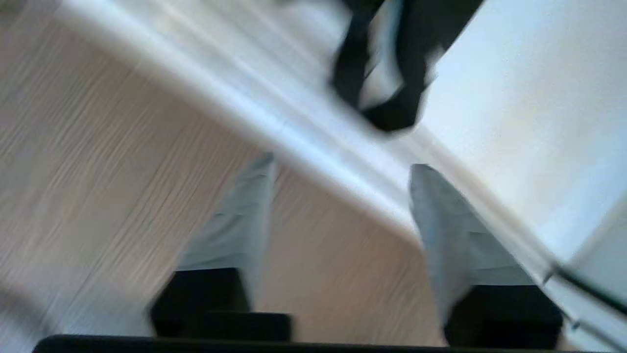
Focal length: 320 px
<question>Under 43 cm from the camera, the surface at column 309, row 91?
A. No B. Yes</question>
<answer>B</answer>
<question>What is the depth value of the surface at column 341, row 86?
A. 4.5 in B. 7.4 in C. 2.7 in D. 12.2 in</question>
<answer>D</answer>
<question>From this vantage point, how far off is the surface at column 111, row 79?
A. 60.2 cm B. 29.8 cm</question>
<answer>B</answer>
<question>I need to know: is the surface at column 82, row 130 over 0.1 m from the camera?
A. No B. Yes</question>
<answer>B</answer>
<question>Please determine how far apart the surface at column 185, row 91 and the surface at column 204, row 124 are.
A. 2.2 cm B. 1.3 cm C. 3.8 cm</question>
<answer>C</answer>
